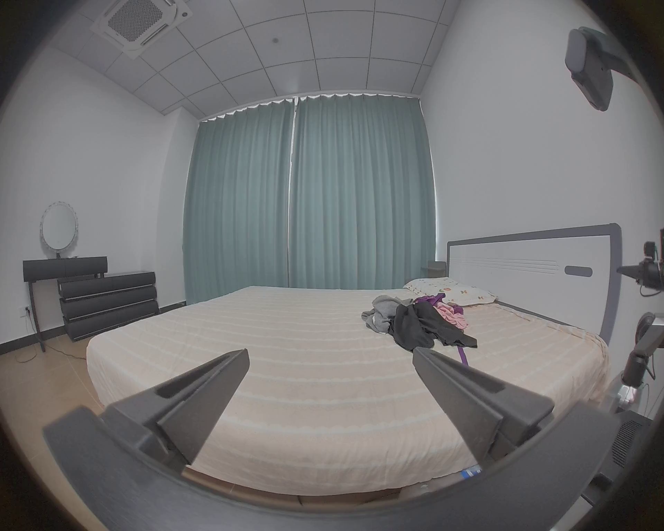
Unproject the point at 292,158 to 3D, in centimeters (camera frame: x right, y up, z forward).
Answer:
(-47.3, 128.4, 193.2)

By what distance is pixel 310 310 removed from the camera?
0.985 metres

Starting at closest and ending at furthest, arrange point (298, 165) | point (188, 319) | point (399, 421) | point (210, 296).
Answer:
point (399, 421), point (188, 319), point (298, 165), point (210, 296)

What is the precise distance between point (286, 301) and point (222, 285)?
148.6 centimetres

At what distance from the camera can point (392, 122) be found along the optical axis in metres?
1.811

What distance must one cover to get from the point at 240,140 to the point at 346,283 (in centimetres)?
237.6

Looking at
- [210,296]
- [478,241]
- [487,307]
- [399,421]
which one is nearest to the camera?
[399,421]

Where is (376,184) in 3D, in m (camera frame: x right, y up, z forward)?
(0.506, 0.914, 1.896)

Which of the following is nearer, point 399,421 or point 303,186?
point 399,421

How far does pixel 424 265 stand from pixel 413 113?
1984 millimetres

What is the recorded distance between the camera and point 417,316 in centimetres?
74.9

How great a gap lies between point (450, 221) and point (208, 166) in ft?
10.217

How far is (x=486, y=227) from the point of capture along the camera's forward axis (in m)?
1.037

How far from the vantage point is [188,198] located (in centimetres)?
207.5

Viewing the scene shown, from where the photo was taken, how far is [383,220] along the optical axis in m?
1.922

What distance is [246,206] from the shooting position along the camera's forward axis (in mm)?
2024

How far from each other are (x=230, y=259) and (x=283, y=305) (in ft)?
4.748

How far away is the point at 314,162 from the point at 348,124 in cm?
67.4

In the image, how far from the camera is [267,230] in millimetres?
2023

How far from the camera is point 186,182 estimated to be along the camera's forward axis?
205.0cm

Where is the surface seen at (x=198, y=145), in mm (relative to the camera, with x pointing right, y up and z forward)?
(-2039, 1843, 2018)

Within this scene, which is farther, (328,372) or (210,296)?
(210,296)

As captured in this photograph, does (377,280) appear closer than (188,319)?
No
